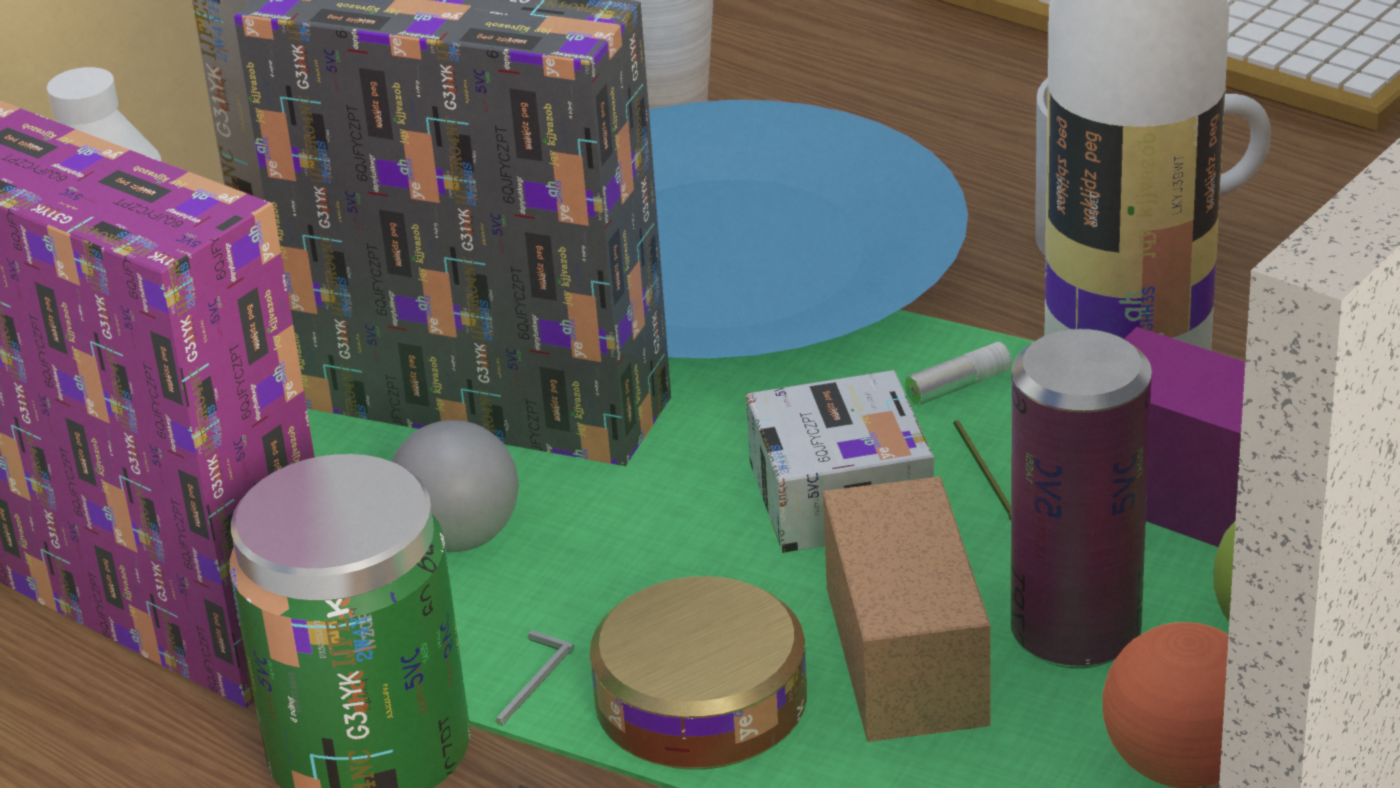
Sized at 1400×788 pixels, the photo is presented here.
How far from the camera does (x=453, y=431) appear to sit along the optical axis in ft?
3.976

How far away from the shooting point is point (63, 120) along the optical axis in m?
1.298

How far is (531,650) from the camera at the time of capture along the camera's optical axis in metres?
1.178

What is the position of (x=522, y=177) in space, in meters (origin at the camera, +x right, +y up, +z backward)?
(-0.075, 0.092, -1.209)

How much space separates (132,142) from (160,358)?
27.3 cm

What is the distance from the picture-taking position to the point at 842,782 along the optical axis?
1102 mm

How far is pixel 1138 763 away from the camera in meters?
1.068

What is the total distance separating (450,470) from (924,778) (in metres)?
0.245

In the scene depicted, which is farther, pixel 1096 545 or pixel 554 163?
pixel 554 163

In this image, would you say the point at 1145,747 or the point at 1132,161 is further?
the point at 1132,161

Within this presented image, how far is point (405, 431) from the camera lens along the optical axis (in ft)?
4.307

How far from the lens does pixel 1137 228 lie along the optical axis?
1.233 meters

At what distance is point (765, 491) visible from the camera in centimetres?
124.1

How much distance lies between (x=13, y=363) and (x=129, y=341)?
0.085 metres

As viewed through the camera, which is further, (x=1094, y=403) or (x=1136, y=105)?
(x=1136, y=105)

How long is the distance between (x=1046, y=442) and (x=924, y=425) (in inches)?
8.23

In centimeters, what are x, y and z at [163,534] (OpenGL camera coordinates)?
(-21.2, -5.6, -113.0)
